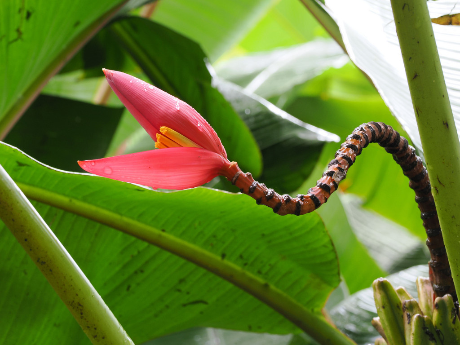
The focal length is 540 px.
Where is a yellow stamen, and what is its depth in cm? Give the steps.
Pixel: (172, 139)
Endpoints: (156, 136), (200, 146)
Span in pixels = √((200 - 156)² + (146 - 136)²) = 45 px
Physical span ≈ 4.3 cm
Depth = focal length × physical span / span in pixels = 540 × 4.3 / 45 = 51.6 cm
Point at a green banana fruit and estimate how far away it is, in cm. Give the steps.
Pixel: (425, 295)
Endpoints: (422, 276), (430, 317)
Span in pixels = √((430 - 422)² + (317 - 276)²) = 42 px
Physical span ≈ 5.4 cm
Depth = focal length × physical span / span in pixels = 540 × 5.4 / 42 = 69.4 cm
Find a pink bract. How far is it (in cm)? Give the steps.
Pixel: (168, 157)
Endpoints: (103, 69), (209, 179)
Span in pixels = √((209 - 103)² + (179 - 69)²) = 153 px
Physical span ≈ 14.5 cm
Depth = focal length × physical span / span in pixels = 540 × 14.5 / 153 = 51.2 cm
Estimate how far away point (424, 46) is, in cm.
53.1
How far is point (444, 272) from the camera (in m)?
0.67
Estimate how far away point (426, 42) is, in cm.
52.9
